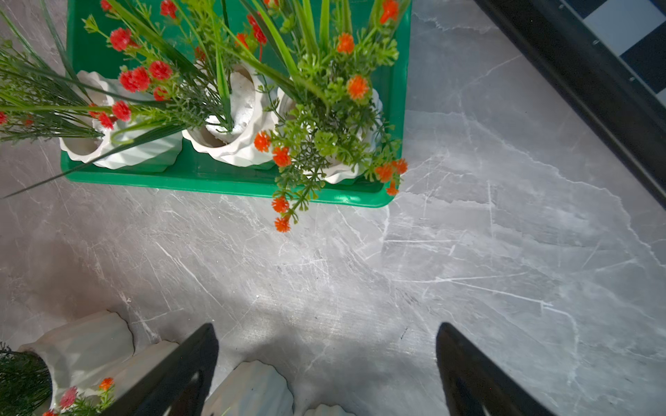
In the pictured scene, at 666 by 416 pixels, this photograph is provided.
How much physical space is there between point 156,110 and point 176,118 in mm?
14

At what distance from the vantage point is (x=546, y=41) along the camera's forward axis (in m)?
0.195

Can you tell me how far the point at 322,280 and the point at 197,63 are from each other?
0.714ft

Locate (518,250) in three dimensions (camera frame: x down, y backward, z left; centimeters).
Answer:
(4.1, -21.9, -18.1)

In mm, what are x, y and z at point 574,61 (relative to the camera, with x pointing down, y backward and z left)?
(-104, -185, -198)

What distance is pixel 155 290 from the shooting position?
1.032 feet

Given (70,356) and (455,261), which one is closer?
(455,261)

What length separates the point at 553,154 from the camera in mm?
212

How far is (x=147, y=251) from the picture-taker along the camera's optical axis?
317mm

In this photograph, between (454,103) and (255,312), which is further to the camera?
(255,312)

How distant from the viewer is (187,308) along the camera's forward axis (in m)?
0.303

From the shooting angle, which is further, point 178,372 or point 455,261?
point 455,261

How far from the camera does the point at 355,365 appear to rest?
25.5 cm

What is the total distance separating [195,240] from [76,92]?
17.8 centimetres

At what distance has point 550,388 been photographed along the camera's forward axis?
0.703ft

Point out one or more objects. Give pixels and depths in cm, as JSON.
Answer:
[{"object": "box", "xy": [224, 180], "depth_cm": 22.0}]

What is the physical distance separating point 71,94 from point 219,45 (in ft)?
0.689

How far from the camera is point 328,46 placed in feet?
0.371
